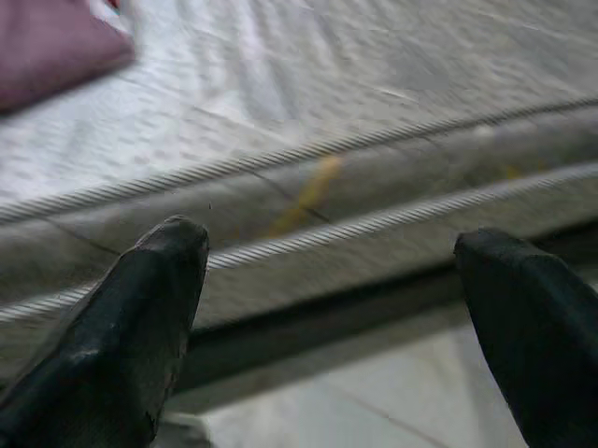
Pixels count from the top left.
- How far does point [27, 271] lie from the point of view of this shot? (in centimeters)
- ~26.2 cm
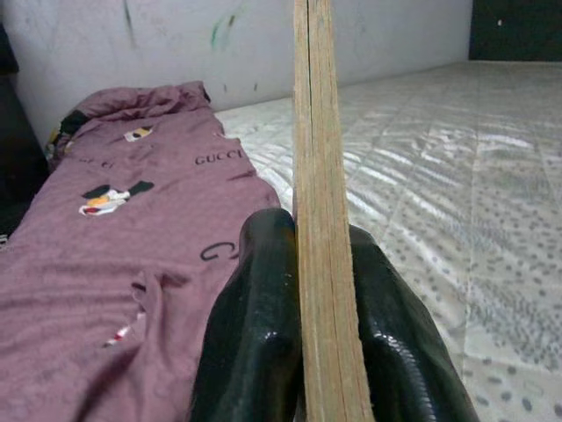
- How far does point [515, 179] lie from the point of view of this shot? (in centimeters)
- ~52.8 cm
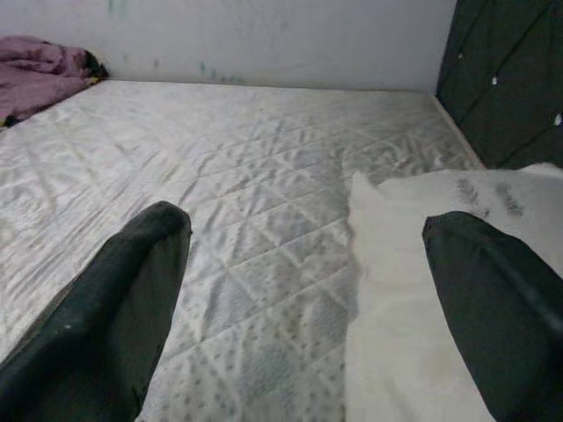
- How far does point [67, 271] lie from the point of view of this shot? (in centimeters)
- ~56.7 cm
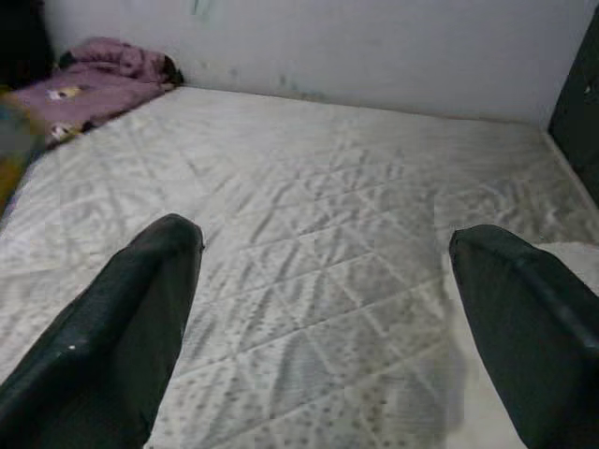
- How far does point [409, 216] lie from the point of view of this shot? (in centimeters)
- ~76.5 cm
